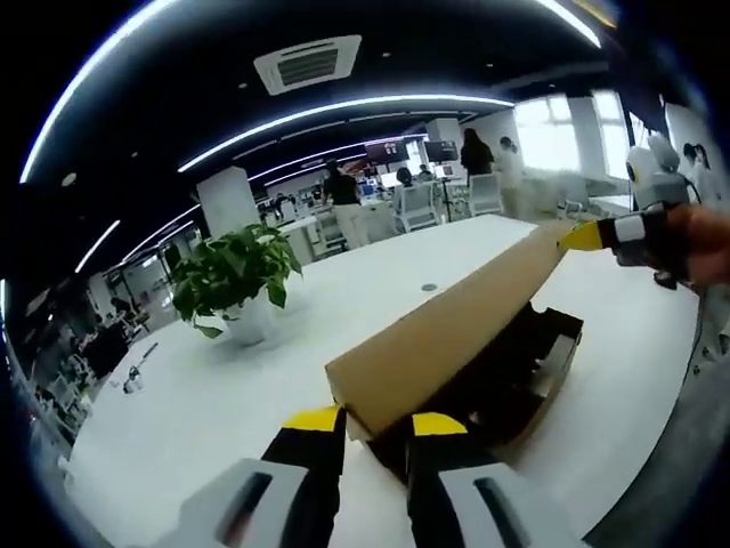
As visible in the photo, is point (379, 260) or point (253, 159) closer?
point (379, 260)

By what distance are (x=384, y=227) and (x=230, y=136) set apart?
2952 mm

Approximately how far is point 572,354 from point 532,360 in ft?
0.196

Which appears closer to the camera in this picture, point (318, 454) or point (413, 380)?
point (318, 454)

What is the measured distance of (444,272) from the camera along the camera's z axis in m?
0.663

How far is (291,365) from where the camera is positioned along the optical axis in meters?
0.458

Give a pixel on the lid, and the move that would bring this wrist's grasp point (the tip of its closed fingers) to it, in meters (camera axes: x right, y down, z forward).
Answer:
(439, 343), offset (0.035, -0.027, -0.007)

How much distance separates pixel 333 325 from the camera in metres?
0.555

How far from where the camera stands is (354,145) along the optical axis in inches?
199.68

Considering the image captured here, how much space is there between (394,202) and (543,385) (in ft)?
9.241

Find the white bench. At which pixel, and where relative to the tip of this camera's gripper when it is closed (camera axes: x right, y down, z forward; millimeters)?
[207, 400], offset (-372, 179, 275)

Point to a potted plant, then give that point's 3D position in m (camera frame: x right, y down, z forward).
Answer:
(237, 274), at (-0.281, -0.045, 0.429)

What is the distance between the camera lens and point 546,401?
202mm

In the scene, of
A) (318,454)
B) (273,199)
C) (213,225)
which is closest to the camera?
(318,454)

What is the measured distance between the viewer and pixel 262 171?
477.1 centimetres

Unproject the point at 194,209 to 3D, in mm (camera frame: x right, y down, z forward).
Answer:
(-4267, -2045, 4179)

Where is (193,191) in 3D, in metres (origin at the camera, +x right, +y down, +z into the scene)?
(-4.273, -2.462, 4.004)

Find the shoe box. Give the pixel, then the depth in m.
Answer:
[537,377], 0.218 m

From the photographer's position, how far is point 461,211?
3.135 m

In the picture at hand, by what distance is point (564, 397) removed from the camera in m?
0.231

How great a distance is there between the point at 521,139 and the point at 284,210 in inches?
205.80
